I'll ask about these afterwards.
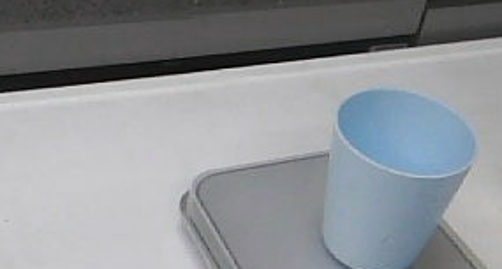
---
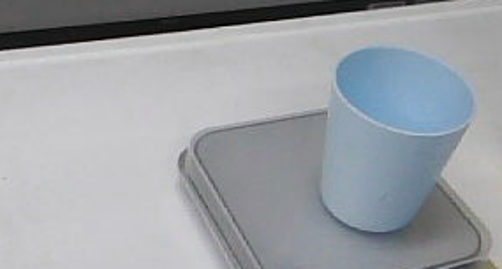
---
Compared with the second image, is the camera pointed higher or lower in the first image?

higher

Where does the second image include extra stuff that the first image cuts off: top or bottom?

bottom

